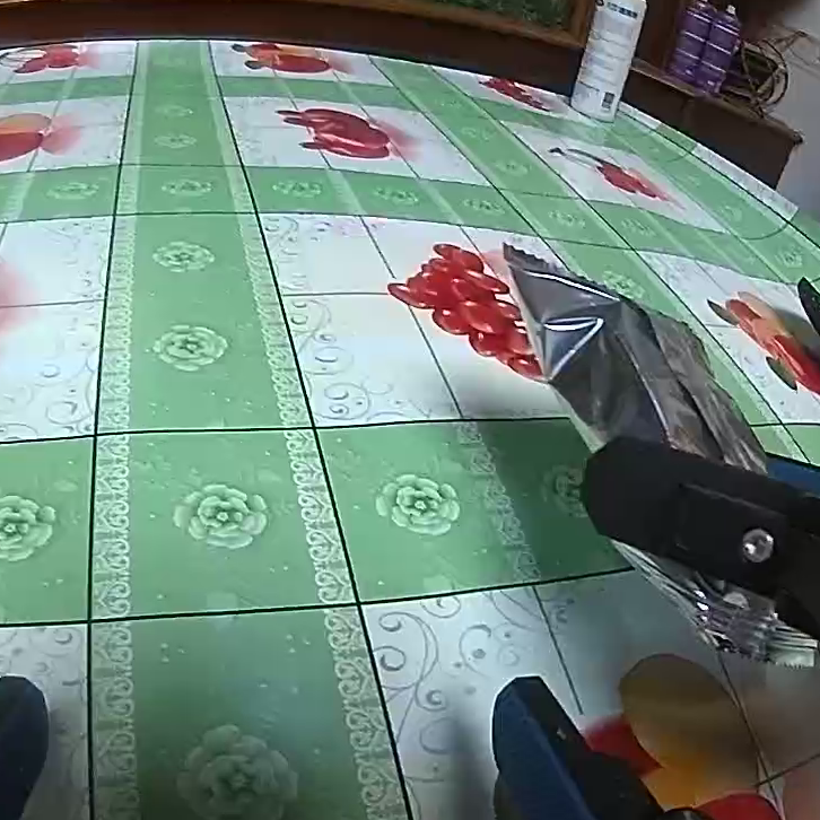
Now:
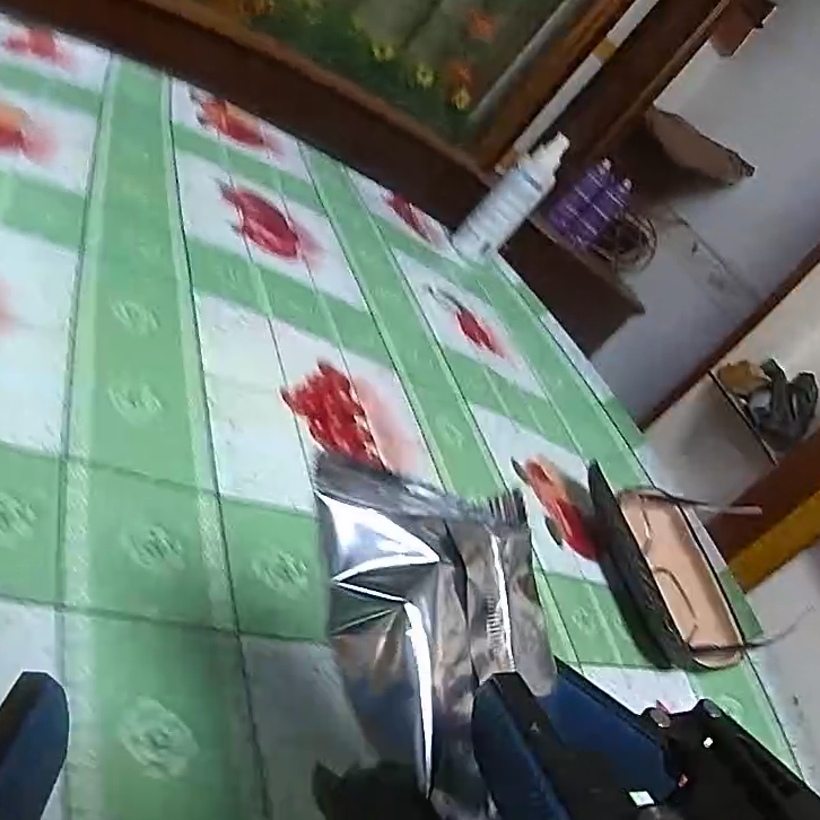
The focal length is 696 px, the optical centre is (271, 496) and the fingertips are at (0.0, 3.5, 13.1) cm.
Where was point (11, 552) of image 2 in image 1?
[27, 566]
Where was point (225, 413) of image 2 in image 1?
[316, 330]
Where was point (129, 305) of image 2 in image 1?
[177, 248]
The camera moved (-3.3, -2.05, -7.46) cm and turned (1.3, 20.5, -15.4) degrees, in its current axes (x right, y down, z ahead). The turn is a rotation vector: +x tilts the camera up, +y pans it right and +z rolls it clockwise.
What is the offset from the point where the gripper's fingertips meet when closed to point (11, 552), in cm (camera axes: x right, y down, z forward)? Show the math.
In image 1: (27, 566)
Lens distortion: small
Corrected for the turn = (27, 566) rotated by (-1.3, -20.5, 15.4) degrees = (-323, 478)
Shift in x = -323 - 11 = -334 px
Pixels from centre = -323 - 271 = -594 px
Depth = (focal length * move right - pixels from centre * move ahead) / shift = (696 * (-3.3) - (-594) * (-7.46)) / (-334) = (-2296.8 - 4431.24) / (-334) = -6728.04 / (-334) = 20.1 cm
Right of the camera ~ -7.9 cm
Down from the camera ~ 1.7 cm
From the fingertips = (right, down, depth) - fingertips = (-7.9, 1.7, 20.1) - (0.0, 3.5, 13.1) = (-7.9, -1.8, 7.0) cm
Would the fingertips close on that exact spot? no
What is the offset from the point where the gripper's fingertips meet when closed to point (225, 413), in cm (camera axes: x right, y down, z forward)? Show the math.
In image 1: (316, 330)
Lens distortion: small
Corrected for the turn = (316, 330) rotated by (-1.3, -20.5, 15.4) degrees = (107, 326)
Shift in x = 107 - 225 = -118 px
Pixels from centre = 107 - 271 = -164 px
Depth = (focal length * move right - pixels from centre * move ahead) / shift = (696 * (-3.3) - (-164) * (-7.46)) / (-118) = (-2296.8 - 1223.44) / (-118) = -3520.24 / (-118) = 29.8 cm
Right of the camera = (x - centre x) * depth / focal length = (225 - 271) * 29.8 / 696 = -2.0 cm
Down from the camera = (y - centre y) * depth / focal length = (413 - 496) * 29.8 / 696 = -3.6 cm
From the fingertips = (right, down, depth) - fingertips = (-2.0, -3.6, 29.8) - (0.0, 3.5, 13.1) = (-2.0, -7.1, 16.7) cm
Would the fingertips close on that exact spot? no
